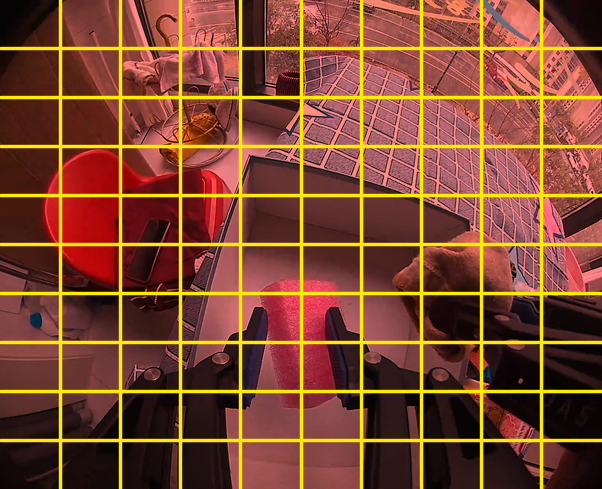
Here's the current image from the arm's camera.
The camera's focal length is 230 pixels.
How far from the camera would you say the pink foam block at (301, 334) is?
10.8cm
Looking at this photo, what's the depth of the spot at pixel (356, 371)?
7.3cm
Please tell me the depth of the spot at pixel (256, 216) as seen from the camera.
24.5cm
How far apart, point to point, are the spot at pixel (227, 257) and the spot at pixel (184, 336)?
11.4cm
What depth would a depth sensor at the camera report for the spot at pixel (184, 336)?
21.1cm
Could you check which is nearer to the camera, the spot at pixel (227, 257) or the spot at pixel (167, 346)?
The spot at pixel (227, 257)
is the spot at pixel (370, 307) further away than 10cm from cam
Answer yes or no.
Yes
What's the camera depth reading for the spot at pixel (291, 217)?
24.6cm
